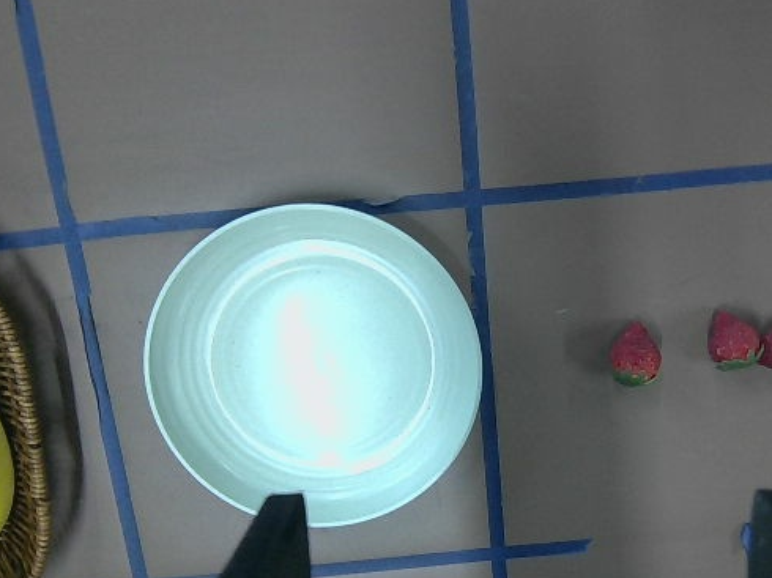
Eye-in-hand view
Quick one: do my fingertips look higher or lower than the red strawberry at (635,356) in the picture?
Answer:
lower
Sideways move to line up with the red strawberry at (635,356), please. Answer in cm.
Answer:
right: 7.8
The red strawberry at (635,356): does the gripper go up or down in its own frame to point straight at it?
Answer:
down
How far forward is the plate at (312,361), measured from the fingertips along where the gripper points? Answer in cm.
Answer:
28.7
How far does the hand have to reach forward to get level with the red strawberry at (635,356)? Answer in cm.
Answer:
28.1
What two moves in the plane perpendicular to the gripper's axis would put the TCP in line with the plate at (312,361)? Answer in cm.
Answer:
left: 11.7, then down: 4.0
